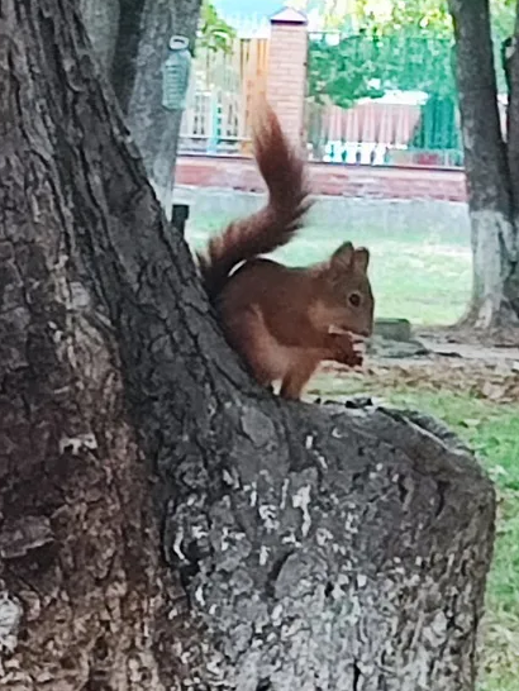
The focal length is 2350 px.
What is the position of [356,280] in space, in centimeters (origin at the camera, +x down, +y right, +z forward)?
(-9, 13, 328)

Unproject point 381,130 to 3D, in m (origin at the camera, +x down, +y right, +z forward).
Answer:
(-2.34, 1.34, 25.78)

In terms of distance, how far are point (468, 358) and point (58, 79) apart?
1041 cm

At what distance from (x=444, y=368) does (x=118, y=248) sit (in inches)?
384

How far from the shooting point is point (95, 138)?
217 cm

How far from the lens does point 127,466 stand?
6.71 feet

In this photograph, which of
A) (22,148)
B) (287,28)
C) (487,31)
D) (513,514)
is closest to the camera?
(22,148)

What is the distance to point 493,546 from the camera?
241cm

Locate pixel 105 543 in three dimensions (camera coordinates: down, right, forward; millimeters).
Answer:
(171, -133, 2030)

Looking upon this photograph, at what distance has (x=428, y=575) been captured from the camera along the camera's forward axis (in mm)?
2292

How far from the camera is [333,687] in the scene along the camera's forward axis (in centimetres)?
222

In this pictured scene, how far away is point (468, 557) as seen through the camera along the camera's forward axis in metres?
2.34

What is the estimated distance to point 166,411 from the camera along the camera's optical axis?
211 cm

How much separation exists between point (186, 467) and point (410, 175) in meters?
22.4

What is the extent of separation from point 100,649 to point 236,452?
0.76 ft

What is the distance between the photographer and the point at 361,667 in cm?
225

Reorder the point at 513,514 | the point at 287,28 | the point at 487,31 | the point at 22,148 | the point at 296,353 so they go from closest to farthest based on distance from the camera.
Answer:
the point at 22,148
the point at 296,353
the point at 513,514
the point at 487,31
the point at 287,28

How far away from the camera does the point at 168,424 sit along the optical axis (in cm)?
211

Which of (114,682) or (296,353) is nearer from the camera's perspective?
(114,682)

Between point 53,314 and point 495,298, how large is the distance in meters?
12.2

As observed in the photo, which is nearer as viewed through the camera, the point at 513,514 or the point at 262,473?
the point at 262,473

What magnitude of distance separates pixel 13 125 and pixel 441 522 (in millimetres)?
622
